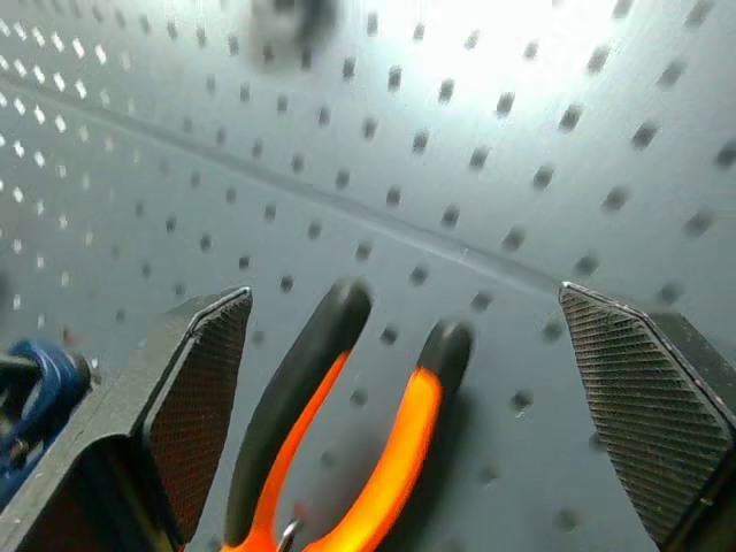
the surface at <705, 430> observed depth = 6cm.
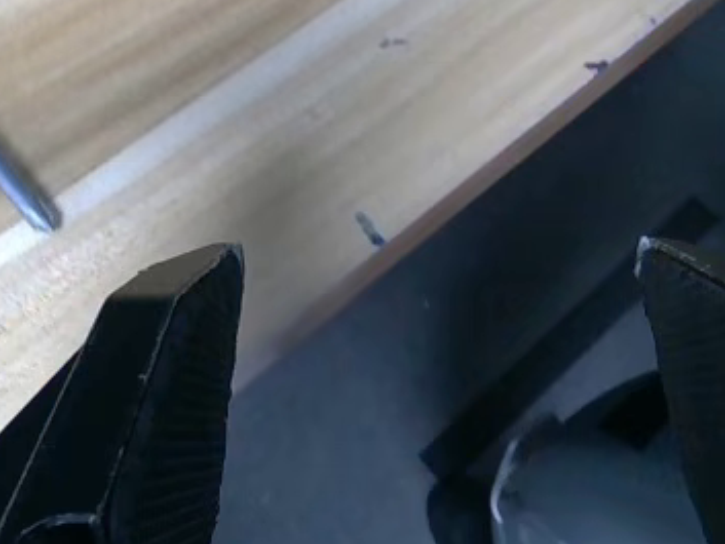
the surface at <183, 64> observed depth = 18cm.
